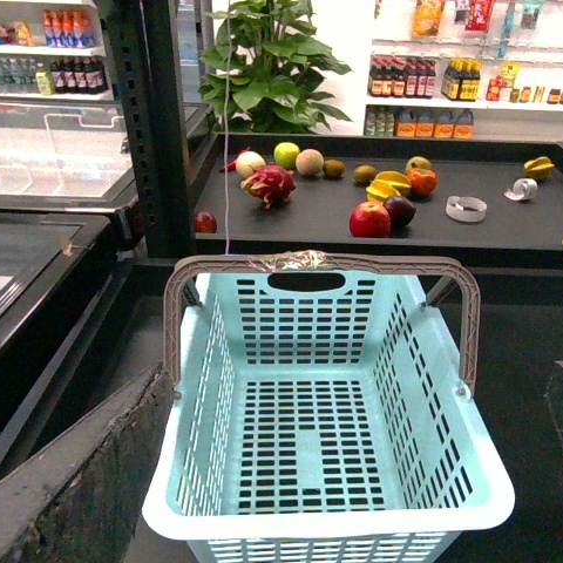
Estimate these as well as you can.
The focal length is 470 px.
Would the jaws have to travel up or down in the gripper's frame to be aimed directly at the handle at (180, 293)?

down

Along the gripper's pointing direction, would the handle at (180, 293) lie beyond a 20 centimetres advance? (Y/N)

Y.

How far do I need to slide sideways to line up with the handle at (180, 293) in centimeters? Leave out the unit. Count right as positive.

-12.8

